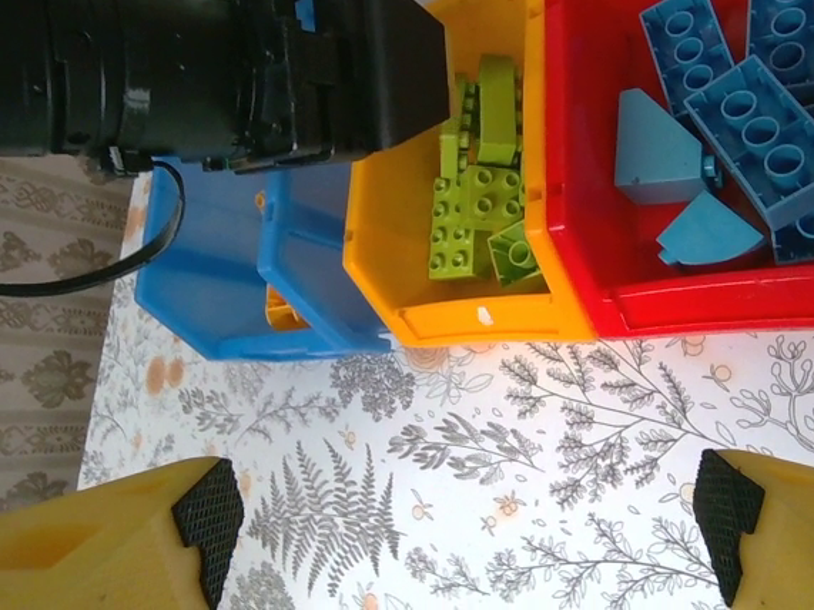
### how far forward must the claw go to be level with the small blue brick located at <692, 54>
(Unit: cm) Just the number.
20.8

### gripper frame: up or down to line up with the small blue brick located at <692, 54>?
up

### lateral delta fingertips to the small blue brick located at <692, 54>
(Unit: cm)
right by 11.0

